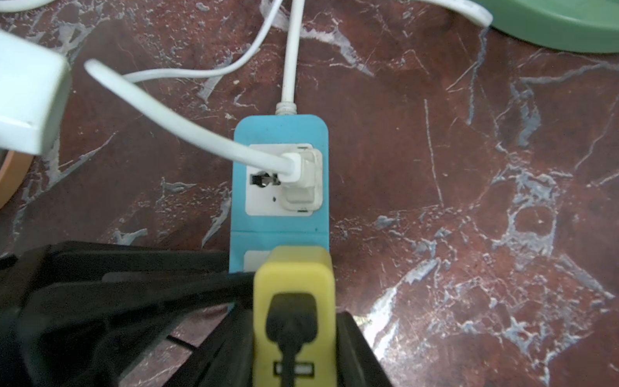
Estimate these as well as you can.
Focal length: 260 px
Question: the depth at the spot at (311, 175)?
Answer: From the viewpoint of this photo, the spot at (311, 175) is 119 mm away.

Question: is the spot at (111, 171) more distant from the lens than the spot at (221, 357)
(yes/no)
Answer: Yes.

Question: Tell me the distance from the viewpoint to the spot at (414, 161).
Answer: From where the picture was taken, the spot at (414, 161) is about 159 mm away.

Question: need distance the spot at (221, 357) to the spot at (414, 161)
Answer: From the spot at (221, 357) to the spot at (414, 161) it is 136 mm.

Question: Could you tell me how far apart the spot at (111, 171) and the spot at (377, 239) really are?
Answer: Measured point to point, the spot at (111, 171) and the spot at (377, 239) are 175 mm apart.

